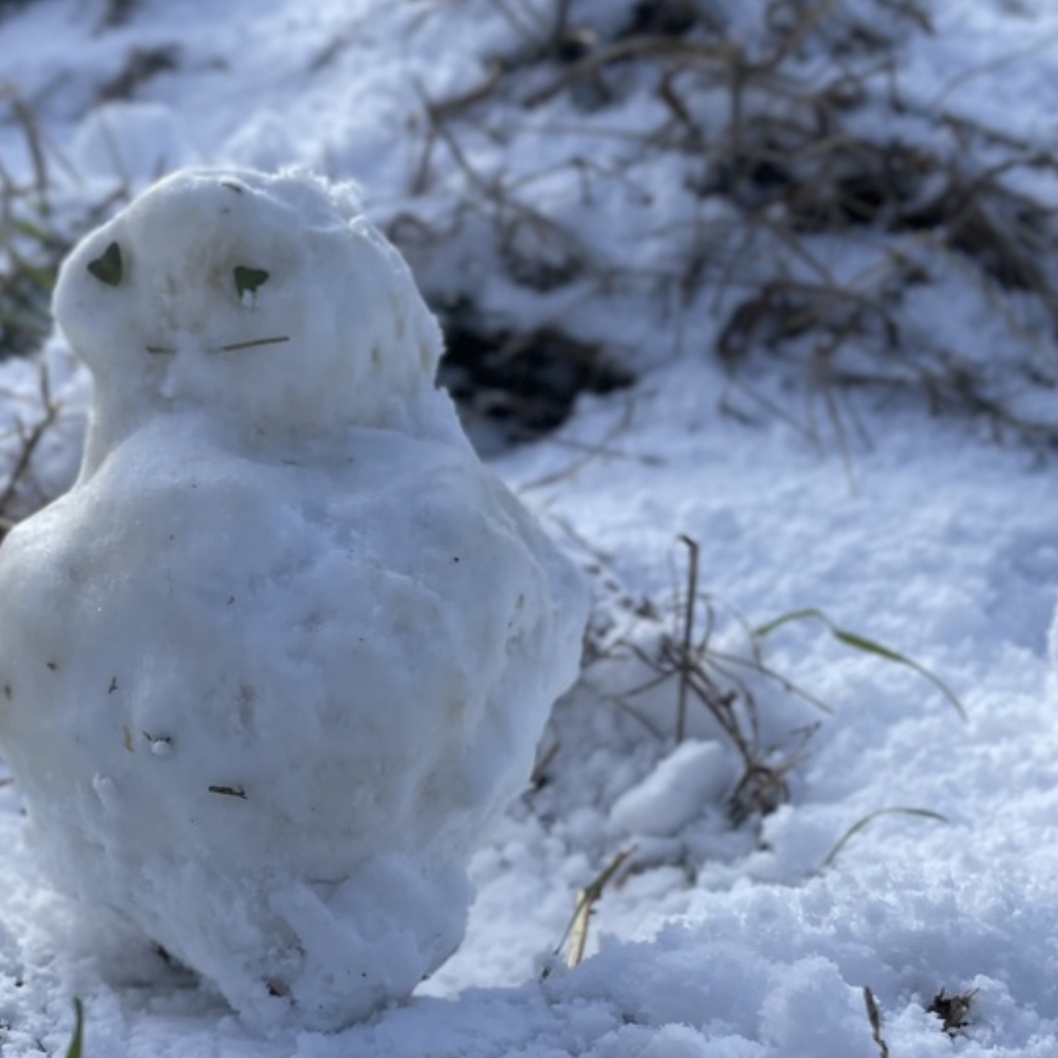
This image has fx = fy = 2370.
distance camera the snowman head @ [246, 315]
48.9 centimeters
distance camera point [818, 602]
68.3 centimeters
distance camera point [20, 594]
48.8 centimeters
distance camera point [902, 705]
62.4 centimeters
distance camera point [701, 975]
47.4 centimeters
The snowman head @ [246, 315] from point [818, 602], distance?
25.1 centimeters
